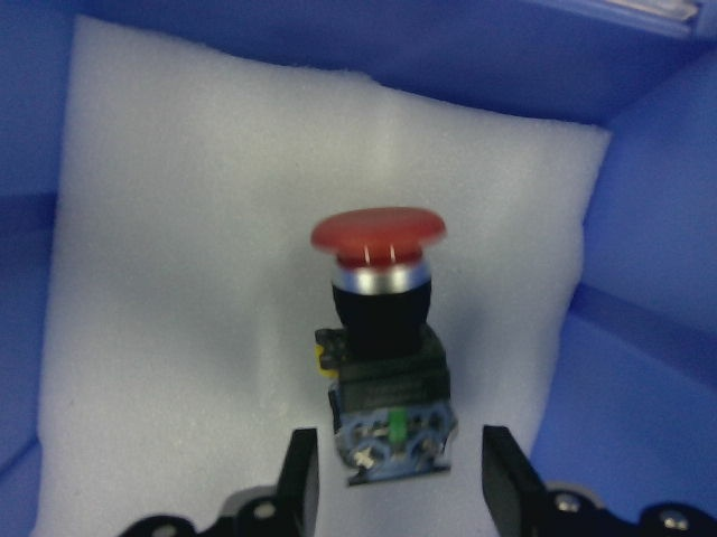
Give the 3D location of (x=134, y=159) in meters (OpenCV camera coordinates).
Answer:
(-0.074, -0.036, 0.170)

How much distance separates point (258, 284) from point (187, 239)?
0.028m

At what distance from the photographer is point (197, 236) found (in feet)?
0.580

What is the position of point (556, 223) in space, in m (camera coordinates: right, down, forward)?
(0.070, -0.016, 0.187)

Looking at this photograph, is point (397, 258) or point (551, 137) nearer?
point (397, 258)

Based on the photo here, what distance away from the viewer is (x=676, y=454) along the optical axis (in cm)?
13.8

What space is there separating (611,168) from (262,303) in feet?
0.426

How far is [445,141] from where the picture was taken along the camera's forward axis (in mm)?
178

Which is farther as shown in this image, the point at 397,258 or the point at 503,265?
the point at 503,265

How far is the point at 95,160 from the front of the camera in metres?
0.169

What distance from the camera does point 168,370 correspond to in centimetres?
18.4

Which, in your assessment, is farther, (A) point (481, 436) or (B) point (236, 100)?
(A) point (481, 436)

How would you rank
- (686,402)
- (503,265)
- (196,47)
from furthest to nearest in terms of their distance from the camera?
(503,265) → (196,47) → (686,402)

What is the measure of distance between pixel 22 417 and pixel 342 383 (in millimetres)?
108

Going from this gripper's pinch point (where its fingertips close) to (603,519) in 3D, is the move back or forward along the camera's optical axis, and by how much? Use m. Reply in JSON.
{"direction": "back", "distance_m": 0.054}

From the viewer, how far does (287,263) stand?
18.0 cm

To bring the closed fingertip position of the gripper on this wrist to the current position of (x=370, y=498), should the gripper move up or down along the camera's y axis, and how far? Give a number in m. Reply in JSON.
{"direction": "down", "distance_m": 0.030}

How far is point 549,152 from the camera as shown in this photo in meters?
0.182

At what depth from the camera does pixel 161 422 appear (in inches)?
7.38

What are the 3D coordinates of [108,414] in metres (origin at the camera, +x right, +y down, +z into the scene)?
(-0.090, 0.052, 0.185)

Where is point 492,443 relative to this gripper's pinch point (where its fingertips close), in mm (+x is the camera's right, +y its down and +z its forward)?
(25, -9, -16)

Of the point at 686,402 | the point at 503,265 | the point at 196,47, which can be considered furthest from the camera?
the point at 503,265

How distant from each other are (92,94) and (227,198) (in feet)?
0.173

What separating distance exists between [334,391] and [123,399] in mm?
78

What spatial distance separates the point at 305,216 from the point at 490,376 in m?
0.090

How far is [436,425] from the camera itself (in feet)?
0.534

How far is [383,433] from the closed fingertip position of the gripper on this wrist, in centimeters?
0.8
